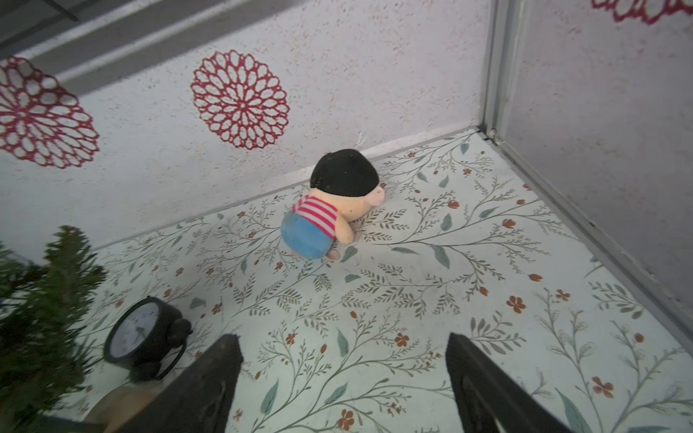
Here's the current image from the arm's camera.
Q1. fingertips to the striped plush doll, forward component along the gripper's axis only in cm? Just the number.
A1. 26.0

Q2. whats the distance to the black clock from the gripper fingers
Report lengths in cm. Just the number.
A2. 37.3

